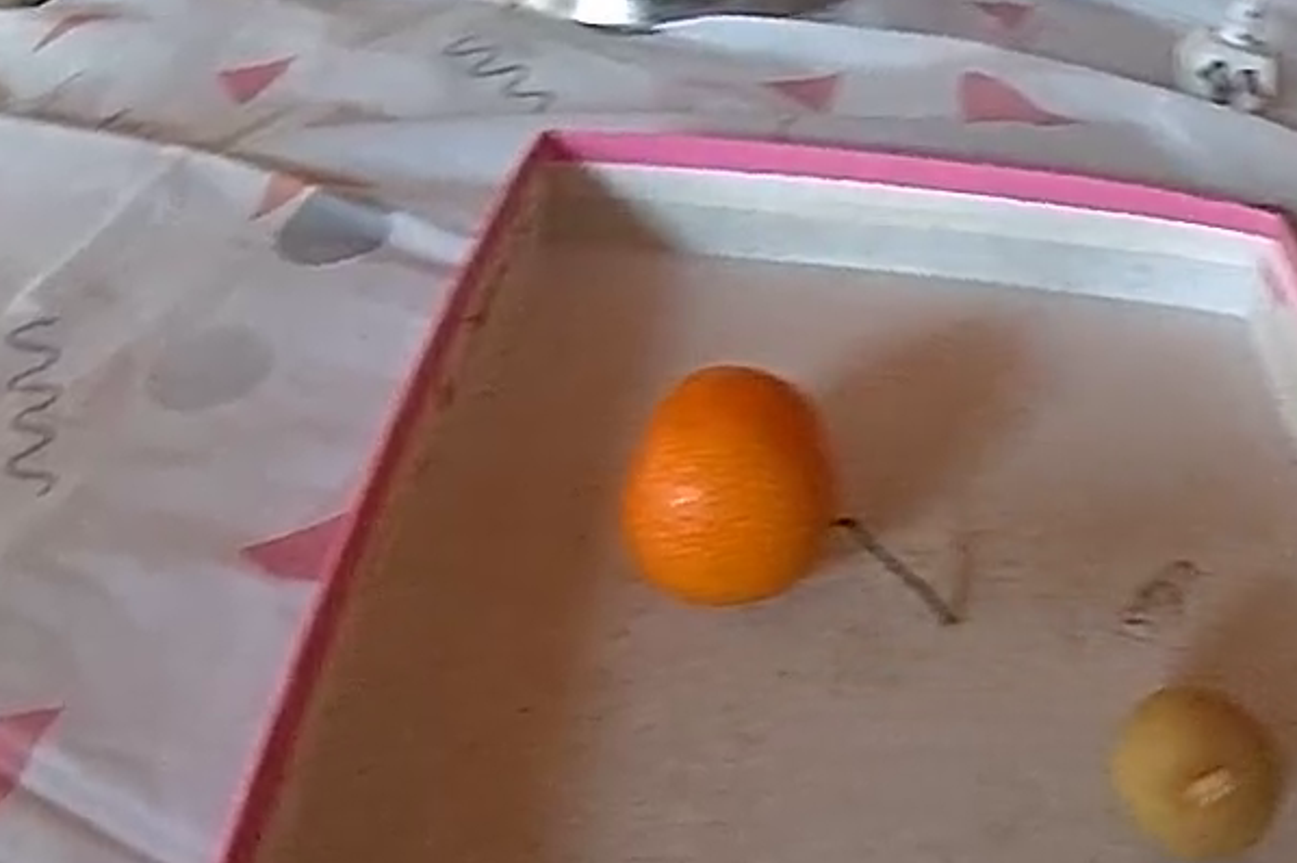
Query: To move the view from the orange at [732, 486] over to the small yellowish fruit at [1191, 768], should the frame pan right or left?
Options: right | left
Result: right
Query: To separate the small yellowish fruit at [1191, 768] from the orange at [732, 486] by inserting the gripper between them, on which side of the small yellowish fruit at [1191, 768] does it enter in the image, left or right?
Options: left | right
Result: left
